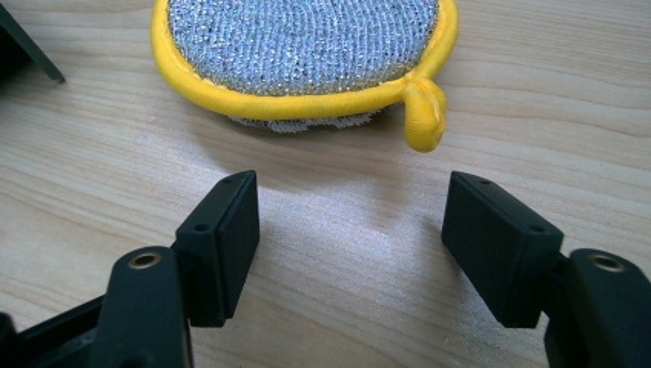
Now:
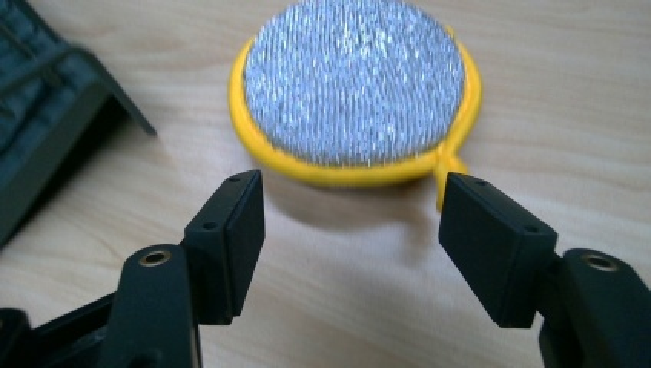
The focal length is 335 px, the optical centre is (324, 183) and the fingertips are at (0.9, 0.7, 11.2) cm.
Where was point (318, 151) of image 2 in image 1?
[254, 76]
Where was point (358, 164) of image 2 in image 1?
[305, 91]
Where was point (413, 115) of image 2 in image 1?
[376, 37]
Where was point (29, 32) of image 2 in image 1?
out of view
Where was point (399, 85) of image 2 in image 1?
[359, 6]
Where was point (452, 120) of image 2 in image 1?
[423, 45]
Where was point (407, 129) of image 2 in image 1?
[368, 52]
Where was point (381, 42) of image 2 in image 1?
out of view
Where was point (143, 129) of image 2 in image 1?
[49, 76]
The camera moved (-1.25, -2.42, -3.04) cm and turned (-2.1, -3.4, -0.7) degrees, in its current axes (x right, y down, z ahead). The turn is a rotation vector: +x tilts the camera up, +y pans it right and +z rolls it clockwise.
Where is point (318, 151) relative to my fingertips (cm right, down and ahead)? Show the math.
Same point in image 1: (254, 76)
Lens distortion: small
Without the rotation = (254, 76) rotated by (2.1, 3.4, 0.7) degrees = (275, 63)
Shift in y = 63 - 151 = -88 px
Pixels from centre = 63 - 183 = -120 px
Depth = (focal length * move down - pixels from centre * move ahead) / shift = (335 * (-2.42) - (-120) * (-3.04)) / (-88) = (-810.7 - 364.8) / (-88) = -1175.5 / (-88) = 13.4 cm
Right of the camera = (x - centre x) * depth / focal length = (318 - 324) * 13.4 / 335 = -0.2 cm
Down from the camera = (y - centre y) * depth / focal length = (151 - 183) * 13.4 / 335 = -1.3 cm
Offset = (right, down, depth) - fingertips = (-0.2, -1.3, 13.4) - (0.9, 0.7, 11.2) = (-1.1, -2.0, 2.2) cm
If I closed now, would that point be between the fingertips? no
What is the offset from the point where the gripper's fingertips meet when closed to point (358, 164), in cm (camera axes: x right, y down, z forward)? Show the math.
Same point in image 1: (305, 91)
Lens distortion: small
Without the rotation = (305, 91) rotated by (2.1, 3.4, 0.7) degrees = (326, 78)
Shift in y = 78 - 164 = -86 px
Pixels from centre = 78 - 183 = -105 px
Depth = (focal length * move down - pixels from centre * move ahead) / shift = (335 * (-2.42) - (-105) * (-3.04)) / (-86) = (-810.7 - 319.2) / (-86) = -1129.9 / (-86) = 13.1 cm
Right of the camera = (x - centre x) * depth / focal length = (358 - 324) * 13.1 / 335 = 1.3 cm
Down from the camera = (y - centre y) * depth / focal length = (164 - 183) * 13.1 / 335 = -0.7 cm
Offset = (right, down, depth) - fingertips = (1.3, -0.7, 13.1) - (0.9, 0.7, 11.2) = (0.4, -1.4, 1.9) cm
If I closed now, would that point be between the fingertips? no
